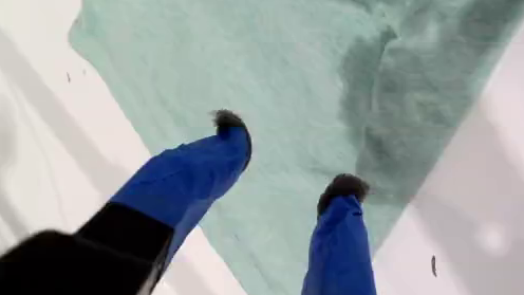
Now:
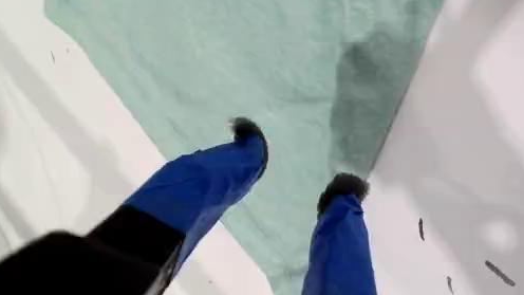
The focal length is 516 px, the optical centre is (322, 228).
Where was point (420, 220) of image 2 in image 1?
[433, 256]
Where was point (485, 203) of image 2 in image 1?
[499, 245]
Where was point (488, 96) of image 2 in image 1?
[506, 145]
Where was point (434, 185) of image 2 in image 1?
[449, 225]
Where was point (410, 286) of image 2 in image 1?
out of view
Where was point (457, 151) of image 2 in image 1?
[474, 194]
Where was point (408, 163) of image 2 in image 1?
[424, 202]
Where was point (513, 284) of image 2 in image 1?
out of view
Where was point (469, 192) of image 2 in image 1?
[483, 234]
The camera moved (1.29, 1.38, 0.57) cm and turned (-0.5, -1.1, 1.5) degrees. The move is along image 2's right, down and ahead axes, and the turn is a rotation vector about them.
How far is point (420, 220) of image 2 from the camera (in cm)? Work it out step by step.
Match in image 1: (433, 256)
Lens distortion: small
With the camera's turn undone = (433, 256) rotated by (0.5, 1.1, -1.5) degrees = (444, 249)
Parallax in y = 249 - 220 = 29 px
Pixels from centre = 249 - 228 = 21 px
Depth = (focal length * move down - pixels from centre * move ahead) / parallax = (516 * 1.38 - 21 * 0.57) / 29 = (712.08 - 11.97) / 29 = 700.11 / 29 = 24.1 cm
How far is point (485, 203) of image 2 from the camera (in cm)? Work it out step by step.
Match in image 1: (499, 245)
Lens distortion: small
With the camera's turn undone = (499, 245) rotated by (0.5, 1.1, -1.5) degrees = (510, 236)
Parallax in y = 236 - 203 = 33 px
Pixels from centre = 236 - 228 = 8 px
Depth = (focal length * move down - pixels from centre * move ahead) / parallax = (516 * 1.38 - 8 * 0.57) / 33 = (712.08 - 4.56) / 33 = 707.52 / 33 = 21.4 cm
